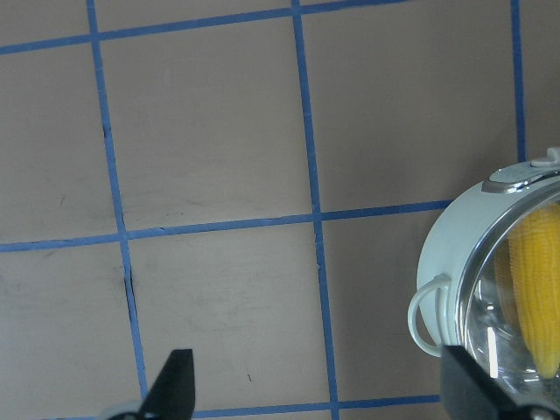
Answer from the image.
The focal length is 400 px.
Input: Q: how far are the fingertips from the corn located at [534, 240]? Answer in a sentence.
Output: Distance from the claw tips to the corn located at [534, 240] is estimated at 12in.
